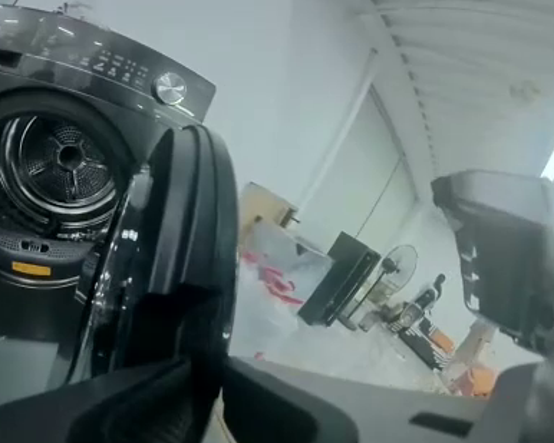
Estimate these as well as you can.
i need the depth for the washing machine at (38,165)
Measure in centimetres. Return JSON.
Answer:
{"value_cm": 51.1}
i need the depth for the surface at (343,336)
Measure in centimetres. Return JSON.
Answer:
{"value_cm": 276.4}
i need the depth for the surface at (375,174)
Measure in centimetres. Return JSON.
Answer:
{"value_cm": 331.5}
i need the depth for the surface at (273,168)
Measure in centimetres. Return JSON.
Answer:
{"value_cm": 174.2}
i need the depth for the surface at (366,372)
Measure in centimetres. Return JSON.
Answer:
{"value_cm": 220.8}
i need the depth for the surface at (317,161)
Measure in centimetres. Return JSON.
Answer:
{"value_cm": 205.2}
